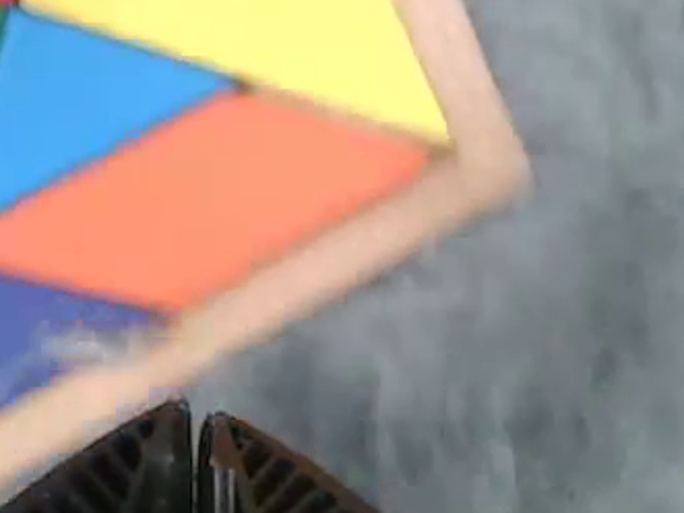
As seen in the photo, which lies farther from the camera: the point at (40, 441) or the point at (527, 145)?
point at (527, 145)
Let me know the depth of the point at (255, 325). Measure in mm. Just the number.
153
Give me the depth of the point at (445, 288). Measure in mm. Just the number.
171
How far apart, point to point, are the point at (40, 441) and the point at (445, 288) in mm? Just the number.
75
